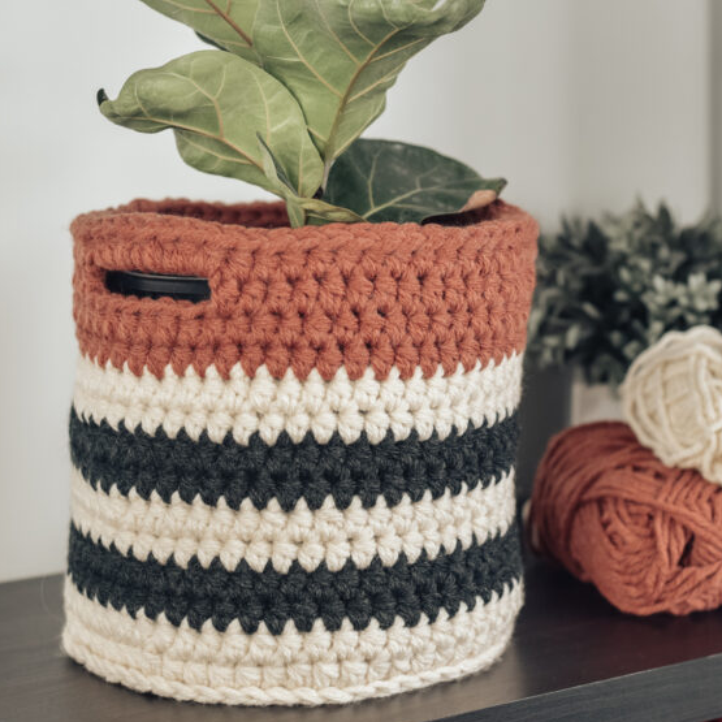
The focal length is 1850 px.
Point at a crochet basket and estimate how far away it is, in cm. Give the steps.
Location: (294, 453)
Edge pixels: (223, 701), (363, 225)
Apparent span = √((363 − 223)² + (701 − 225)²) = 496 px
Real span ≈ 26.7 cm
Depth = focal length × real span ÷ apparent span = 1850 × 26.7 ÷ 496 = 99.6 cm
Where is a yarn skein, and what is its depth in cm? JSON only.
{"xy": [635, 523], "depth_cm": 114.8}
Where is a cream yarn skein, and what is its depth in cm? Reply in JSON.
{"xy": [721, 410], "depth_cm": 114.8}
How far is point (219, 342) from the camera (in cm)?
98.5
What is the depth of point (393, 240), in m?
0.997
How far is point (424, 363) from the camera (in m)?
1.005
